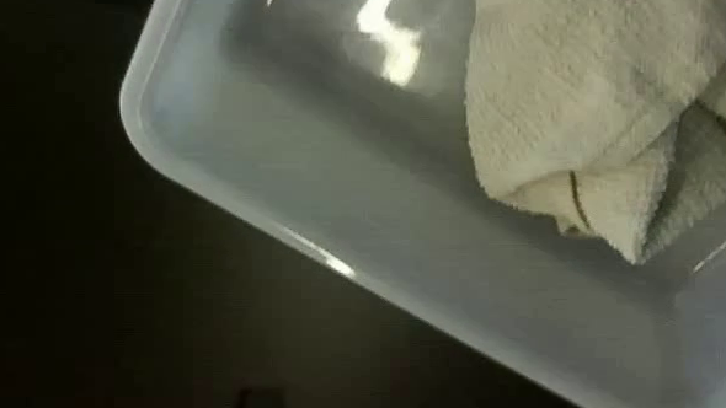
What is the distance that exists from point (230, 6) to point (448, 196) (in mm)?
149

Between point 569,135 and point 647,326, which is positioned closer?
point 569,135

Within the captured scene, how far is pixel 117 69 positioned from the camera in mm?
527

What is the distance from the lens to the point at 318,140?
0.475 m

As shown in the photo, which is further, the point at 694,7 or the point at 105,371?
the point at 105,371

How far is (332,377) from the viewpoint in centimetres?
63.1

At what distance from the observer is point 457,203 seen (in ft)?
1.615

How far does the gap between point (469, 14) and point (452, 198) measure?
0.097 meters

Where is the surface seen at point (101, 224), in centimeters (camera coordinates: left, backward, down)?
(17.2, -59.3, 1.4)

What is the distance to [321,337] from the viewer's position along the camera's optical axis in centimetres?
61.2

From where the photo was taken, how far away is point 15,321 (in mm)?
665

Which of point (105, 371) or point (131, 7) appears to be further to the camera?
point (105, 371)

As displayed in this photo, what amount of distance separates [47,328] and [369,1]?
0.365 m

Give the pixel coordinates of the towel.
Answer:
(597, 30)

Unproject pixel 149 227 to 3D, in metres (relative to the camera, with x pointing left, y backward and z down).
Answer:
(0.139, -0.587, 0.016)

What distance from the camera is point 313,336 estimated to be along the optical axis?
614 mm

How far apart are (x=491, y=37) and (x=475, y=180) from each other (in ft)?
0.375

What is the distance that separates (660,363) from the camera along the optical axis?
1.579 ft
